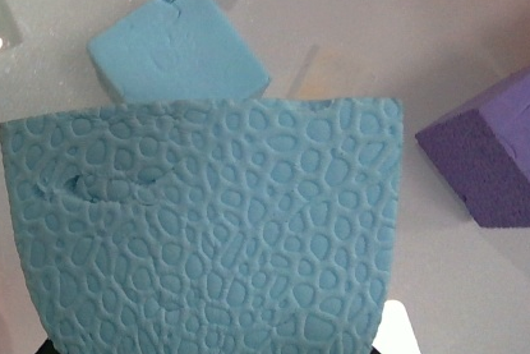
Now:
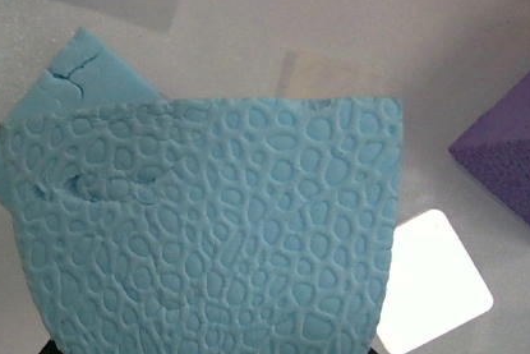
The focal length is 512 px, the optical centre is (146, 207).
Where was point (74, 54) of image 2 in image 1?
out of view
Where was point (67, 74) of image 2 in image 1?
[171, 0]
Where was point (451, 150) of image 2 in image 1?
[417, 135]
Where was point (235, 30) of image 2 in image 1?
[279, 20]
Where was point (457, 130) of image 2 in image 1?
[424, 126]
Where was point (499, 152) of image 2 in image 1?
[448, 128]
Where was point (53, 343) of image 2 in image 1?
on the gripper
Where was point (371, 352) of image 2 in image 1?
on the gripper
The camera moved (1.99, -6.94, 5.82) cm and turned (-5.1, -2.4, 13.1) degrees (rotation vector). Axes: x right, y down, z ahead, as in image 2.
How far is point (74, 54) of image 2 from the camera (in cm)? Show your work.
In image 1: out of view, so can't triangulate
Depth by eye ≈ 15.0 cm
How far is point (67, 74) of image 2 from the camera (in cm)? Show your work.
In image 1: (171, 0)
Lens distortion: small
With the camera's turn undone = (171, 0) rotated by (5.1, 2.4, -13.1) degrees = (139, -58)
Shift in y = -58 − 74 = -132 px
Pixels from centre = -58 − 207 = -265 px
Depth = (focal length × move down − pixels from centre × move ahead) / shift = (512 × (-6.94) − (-265) × 5.82) / (-132) = (-3553.28 − (-1542.3)) / (-132) = -2010.98 / (-132) = 15.2 cm
